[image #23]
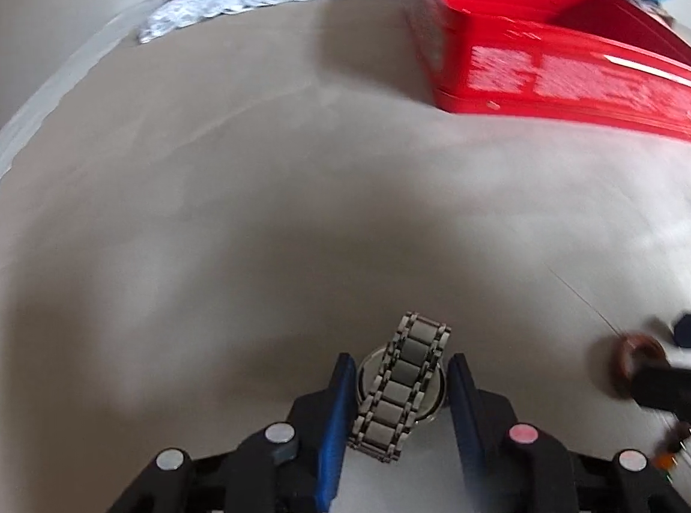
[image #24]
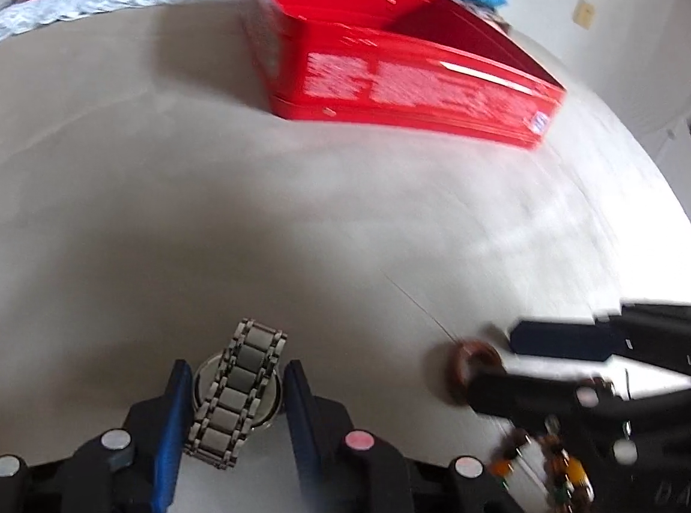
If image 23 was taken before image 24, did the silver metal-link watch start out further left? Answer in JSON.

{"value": "no"}

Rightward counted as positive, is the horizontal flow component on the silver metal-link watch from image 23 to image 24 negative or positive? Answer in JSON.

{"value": "negative"}

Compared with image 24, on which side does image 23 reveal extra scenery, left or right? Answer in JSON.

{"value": "left"}

